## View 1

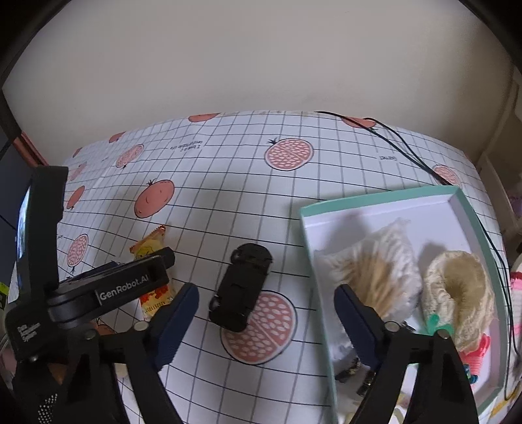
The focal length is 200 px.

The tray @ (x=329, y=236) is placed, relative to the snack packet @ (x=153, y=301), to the right in this shot.
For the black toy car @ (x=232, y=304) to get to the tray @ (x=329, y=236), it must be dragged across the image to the right.
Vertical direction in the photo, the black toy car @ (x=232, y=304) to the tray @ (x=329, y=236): up.
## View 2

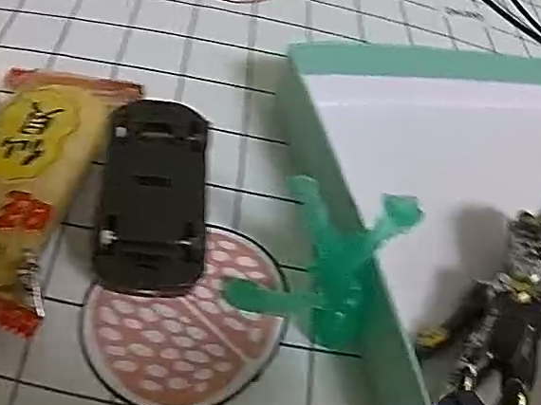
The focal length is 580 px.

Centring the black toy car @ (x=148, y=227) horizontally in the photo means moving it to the right.
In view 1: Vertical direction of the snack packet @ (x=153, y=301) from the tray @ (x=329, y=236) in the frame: down
